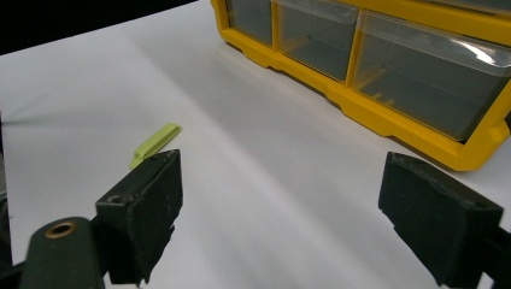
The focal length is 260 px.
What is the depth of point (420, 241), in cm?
7.8
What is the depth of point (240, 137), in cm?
27.7
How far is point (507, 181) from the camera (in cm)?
21.1
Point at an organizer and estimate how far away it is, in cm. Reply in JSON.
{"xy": [413, 78], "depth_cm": 22.2}
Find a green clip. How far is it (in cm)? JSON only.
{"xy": [147, 148], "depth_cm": 26.1}
